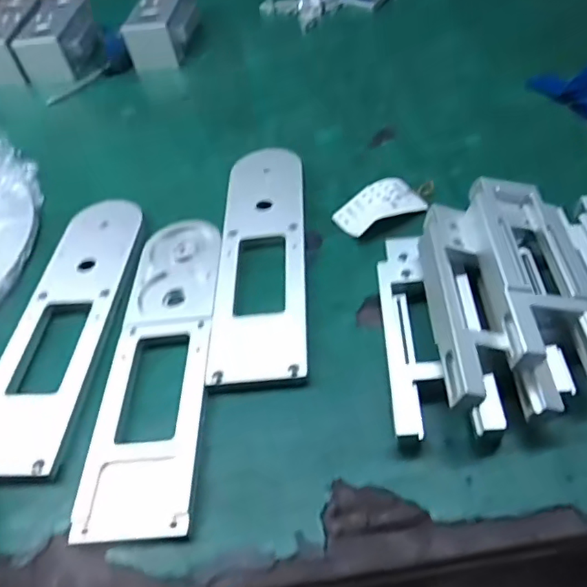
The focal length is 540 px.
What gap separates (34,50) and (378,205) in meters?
0.561

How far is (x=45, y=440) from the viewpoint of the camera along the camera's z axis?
406mm

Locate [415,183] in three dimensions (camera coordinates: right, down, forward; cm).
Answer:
(12.6, -11.4, 55.0)

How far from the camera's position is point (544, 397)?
0.347 meters

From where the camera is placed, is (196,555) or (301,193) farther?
(301,193)

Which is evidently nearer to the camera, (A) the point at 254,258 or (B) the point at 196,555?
(B) the point at 196,555

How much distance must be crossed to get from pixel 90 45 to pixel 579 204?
71.6 cm

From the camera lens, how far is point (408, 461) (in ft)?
1.210

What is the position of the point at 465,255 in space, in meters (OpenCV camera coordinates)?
(0.140, -0.031, 0.434)

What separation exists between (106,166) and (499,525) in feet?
1.851

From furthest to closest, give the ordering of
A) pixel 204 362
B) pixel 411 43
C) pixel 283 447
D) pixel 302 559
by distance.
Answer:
pixel 411 43 > pixel 204 362 > pixel 283 447 > pixel 302 559

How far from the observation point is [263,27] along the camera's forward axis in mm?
819

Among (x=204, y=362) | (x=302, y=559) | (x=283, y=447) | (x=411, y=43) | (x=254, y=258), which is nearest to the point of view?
(x=302, y=559)

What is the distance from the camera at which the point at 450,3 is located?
783 mm

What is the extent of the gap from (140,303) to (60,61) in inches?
18.72

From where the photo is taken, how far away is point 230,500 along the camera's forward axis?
0.368 metres

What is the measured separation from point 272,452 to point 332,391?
0.218ft

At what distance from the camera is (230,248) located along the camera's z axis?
0.516 metres

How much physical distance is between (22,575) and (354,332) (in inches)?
11.36

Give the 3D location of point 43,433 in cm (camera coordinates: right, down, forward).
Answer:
(-18.7, 10.5, 40.9)

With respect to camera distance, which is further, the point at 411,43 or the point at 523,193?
the point at 411,43

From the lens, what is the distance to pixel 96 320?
0.475m

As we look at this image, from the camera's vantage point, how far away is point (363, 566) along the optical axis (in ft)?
1.100
